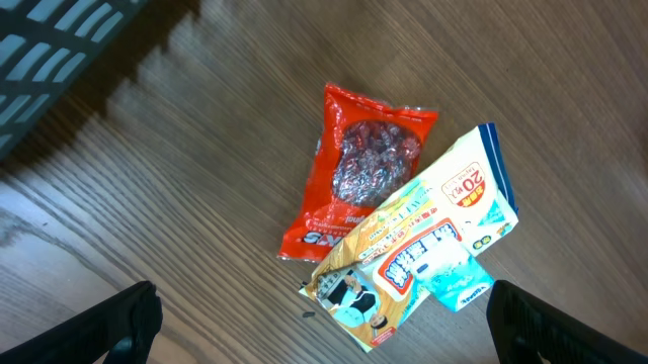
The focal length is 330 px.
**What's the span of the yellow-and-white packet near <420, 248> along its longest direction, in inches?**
It comes to about 8.0 in.

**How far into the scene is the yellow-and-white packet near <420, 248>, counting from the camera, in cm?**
The depth is 29.1 cm.

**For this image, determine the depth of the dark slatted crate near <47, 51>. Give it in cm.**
17.4 cm.

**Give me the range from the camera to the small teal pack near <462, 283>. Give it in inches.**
Looks like 11.9 in.

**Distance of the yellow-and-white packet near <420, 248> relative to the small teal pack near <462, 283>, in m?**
It comes to 0.055 m.

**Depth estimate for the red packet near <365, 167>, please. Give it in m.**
Close to 0.276 m.

